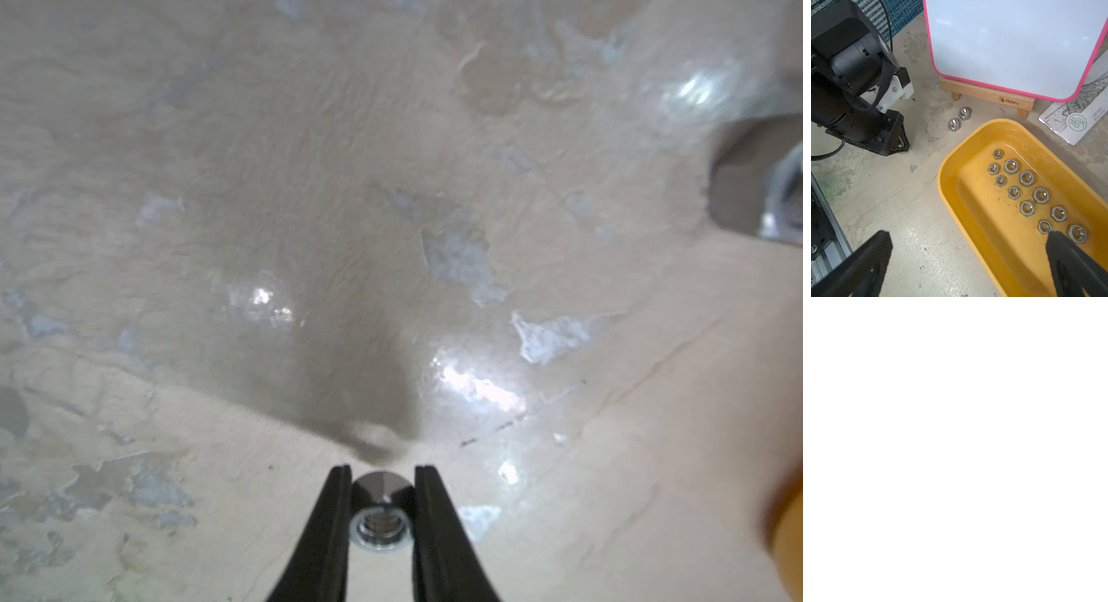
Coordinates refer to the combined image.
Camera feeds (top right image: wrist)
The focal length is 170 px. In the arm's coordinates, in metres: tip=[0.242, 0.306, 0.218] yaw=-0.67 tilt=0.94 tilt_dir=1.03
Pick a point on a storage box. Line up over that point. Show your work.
Storage box: at (944, 180)
Going straight down, the gripper lands at: (990, 238)
Gap right in the image ~ -0.070 m
Gap up in the image ~ 0.081 m
Image right, in the arm's axes = (cos(yaw), sin(yaw)) = (cos(-0.67), sin(-0.67)) = (0.784, -0.621)
Image up, in the arm's axes = (-sin(yaw), cos(yaw)) = (0.621, 0.784)
Move = gap right * image right + gap up * image up = -0.070 * (0.784, -0.621) + 0.081 * (0.621, 0.784) = (-0.005, 0.107) m
New position = tip + move = (0.242, 0.306) + (-0.005, 0.107) = (0.237, 0.413) m
Length of the move = sqrt((-0.005)**2 + 0.107**2) = 0.107 m
Lined up before the move (within 0.02 m)? 0.107 >= 0.02, so no
